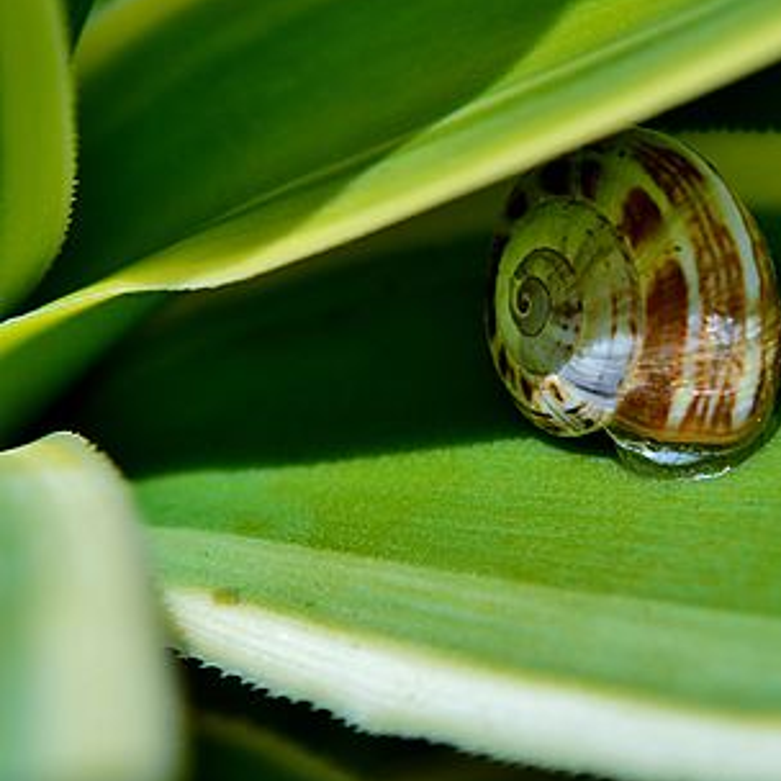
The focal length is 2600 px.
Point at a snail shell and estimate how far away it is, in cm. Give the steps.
Pixel: (638, 304)
Edges: (563, 157), (720, 468)
Size in pixels = sqrt((720 - 563)**2 + (468 - 157)**2) = 348 px
Real size ~ 1.9 cm
Depth = focal length * real size / size in pixels = 2600 * 1.9 / 348 = 14.2 cm
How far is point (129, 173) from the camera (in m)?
0.14
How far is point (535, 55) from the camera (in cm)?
13.3
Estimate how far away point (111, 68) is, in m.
0.14
